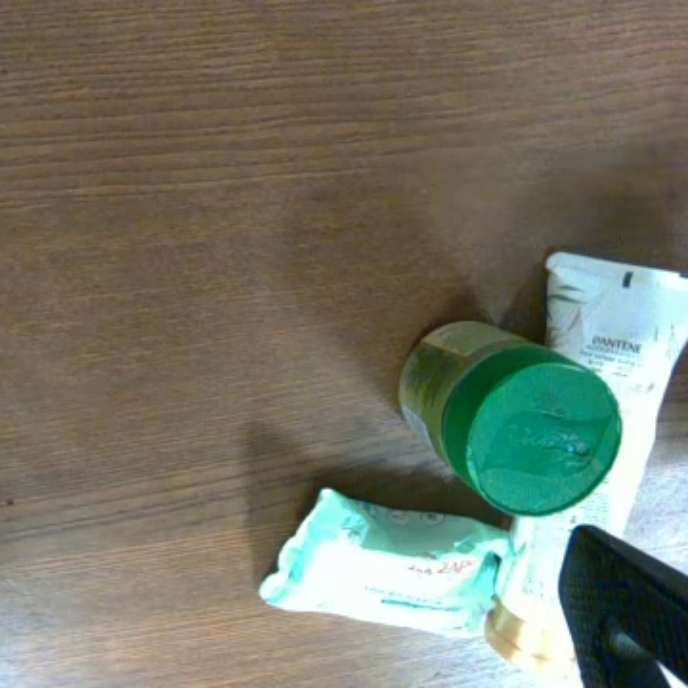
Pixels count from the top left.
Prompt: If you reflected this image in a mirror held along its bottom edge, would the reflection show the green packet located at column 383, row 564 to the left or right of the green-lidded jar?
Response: left

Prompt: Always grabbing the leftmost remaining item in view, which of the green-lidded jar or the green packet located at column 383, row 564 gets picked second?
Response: the green-lidded jar

